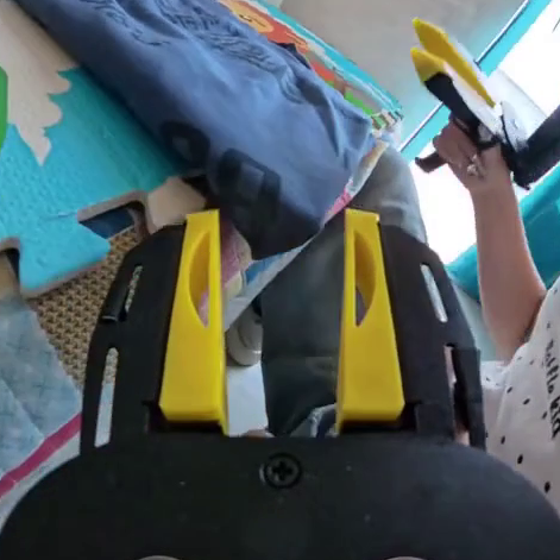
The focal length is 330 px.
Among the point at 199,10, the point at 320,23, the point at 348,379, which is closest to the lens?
the point at 348,379

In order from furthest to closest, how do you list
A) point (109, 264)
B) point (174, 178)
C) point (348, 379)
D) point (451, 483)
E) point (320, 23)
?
point (320, 23)
point (174, 178)
point (109, 264)
point (348, 379)
point (451, 483)

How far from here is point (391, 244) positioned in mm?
99

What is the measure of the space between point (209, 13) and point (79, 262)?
455mm

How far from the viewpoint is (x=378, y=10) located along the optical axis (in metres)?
1.50

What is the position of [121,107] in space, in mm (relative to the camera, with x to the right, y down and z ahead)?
(-124, -127, 217)

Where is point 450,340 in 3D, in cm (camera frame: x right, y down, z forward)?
(4.2, 1.7, 7.7)

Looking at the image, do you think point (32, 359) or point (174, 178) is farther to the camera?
point (174, 178)

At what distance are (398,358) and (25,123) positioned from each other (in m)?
0.24

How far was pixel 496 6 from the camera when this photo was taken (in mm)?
1178

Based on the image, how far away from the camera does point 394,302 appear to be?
8.5 cm

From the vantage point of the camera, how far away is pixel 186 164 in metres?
0.22

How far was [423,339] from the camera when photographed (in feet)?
0.26

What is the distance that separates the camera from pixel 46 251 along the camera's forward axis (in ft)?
0.45

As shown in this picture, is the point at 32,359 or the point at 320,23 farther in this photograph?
the point at 320,23

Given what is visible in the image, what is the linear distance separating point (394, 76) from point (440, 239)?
3.718 feet

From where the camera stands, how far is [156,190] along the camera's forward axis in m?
0.20

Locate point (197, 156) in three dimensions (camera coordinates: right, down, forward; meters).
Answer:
(-0.056, -0.081, 0.209)

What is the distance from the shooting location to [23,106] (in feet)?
0.55

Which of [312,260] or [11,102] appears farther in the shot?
[312,260]

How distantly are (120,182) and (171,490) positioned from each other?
7.06 inches

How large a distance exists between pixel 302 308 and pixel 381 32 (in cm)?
189.9

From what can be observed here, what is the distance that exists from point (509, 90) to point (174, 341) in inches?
95.74
